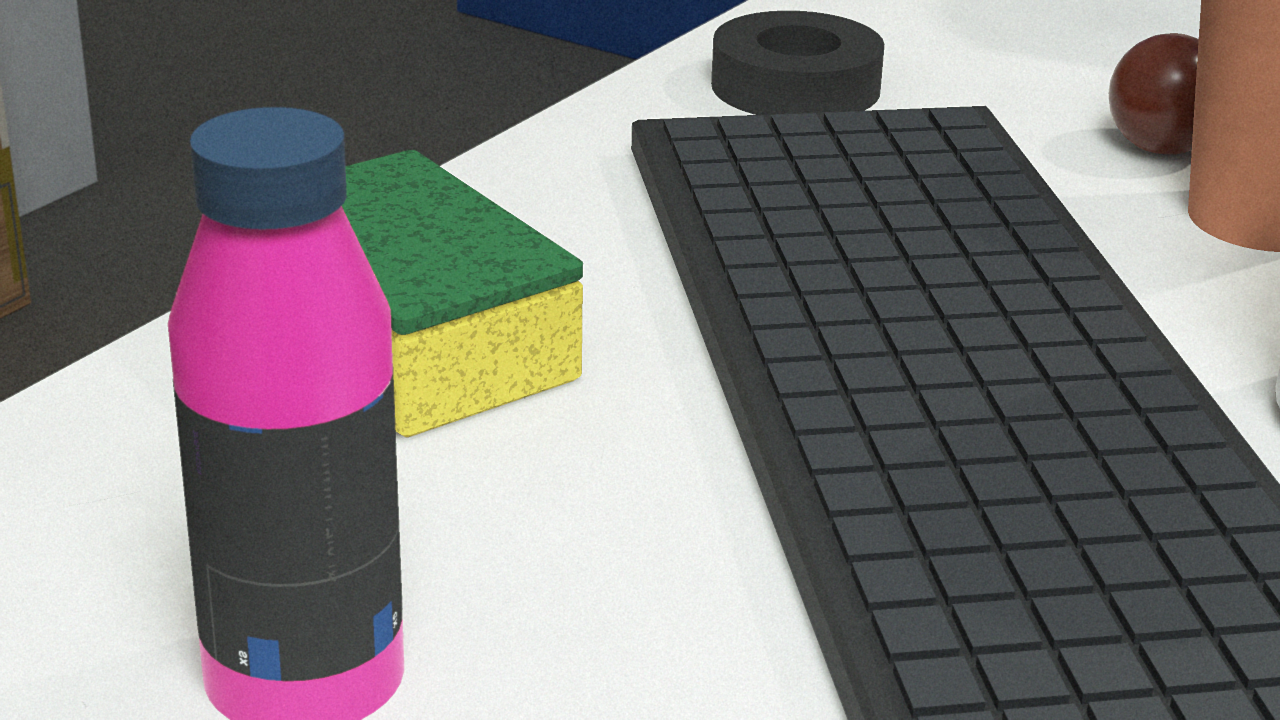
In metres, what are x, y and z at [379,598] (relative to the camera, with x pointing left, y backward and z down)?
(0.057, -0.452, 0.052)

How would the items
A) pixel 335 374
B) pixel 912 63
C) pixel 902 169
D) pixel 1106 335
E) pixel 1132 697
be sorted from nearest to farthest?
pixel 335 374 < pixel 1132 697 < pixel 1106 335 < pixel 902 169 < pixel 912 63

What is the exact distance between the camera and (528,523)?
53.1 centimetres

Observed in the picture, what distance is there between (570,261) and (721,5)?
2.344 meters

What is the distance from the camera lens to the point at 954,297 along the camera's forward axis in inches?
23.93

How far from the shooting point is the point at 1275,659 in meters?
0.462

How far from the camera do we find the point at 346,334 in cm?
41.7

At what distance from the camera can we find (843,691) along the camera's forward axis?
0.465 metres

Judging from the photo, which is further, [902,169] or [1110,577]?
[902,169]

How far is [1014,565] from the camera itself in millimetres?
490

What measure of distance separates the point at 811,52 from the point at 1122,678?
0.395m

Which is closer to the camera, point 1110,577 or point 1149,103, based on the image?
point 1110,577

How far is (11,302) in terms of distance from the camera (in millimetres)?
2281

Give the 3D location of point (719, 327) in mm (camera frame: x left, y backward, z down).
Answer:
(-23, -596, -9)

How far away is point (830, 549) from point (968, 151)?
24.3 cm

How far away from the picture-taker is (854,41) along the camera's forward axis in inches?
30.76

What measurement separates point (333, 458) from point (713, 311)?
200 millimetres
